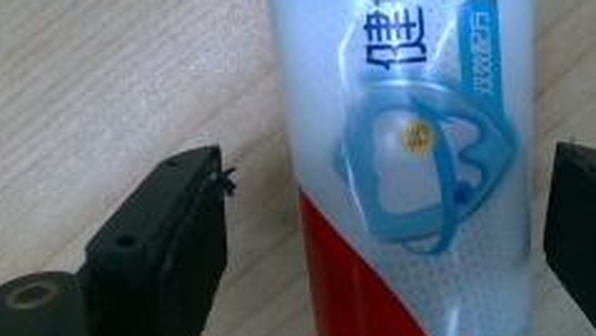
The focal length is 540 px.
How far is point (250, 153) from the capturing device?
11.6 centimetres

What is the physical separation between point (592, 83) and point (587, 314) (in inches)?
1.98

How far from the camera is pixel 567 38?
10.7cm

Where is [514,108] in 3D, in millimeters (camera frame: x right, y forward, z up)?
(35, 86, 10)

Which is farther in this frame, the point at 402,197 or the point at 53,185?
the point at 53,185

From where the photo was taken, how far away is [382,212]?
0.285 ft

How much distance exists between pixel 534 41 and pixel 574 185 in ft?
0.13

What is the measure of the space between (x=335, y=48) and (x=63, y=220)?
0.247ft

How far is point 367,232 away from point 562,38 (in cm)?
6.0

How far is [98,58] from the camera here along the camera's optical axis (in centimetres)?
11.6

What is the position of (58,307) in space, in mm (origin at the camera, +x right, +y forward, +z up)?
(-27, 63, -16)

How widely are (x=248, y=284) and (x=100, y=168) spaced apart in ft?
0.14

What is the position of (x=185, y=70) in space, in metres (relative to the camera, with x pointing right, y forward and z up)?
(-0.023, 0.115, 0.021)

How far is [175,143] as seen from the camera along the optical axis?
0.12 m

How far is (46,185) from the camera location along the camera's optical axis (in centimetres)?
12.2

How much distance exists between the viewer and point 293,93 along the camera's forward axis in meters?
0.09

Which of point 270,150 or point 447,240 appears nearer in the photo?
point 447,240

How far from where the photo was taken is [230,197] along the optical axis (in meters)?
0.12

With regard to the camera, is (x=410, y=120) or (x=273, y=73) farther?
(x=273, y=73)

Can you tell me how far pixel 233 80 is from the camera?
0.374ft

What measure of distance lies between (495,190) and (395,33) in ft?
0.10
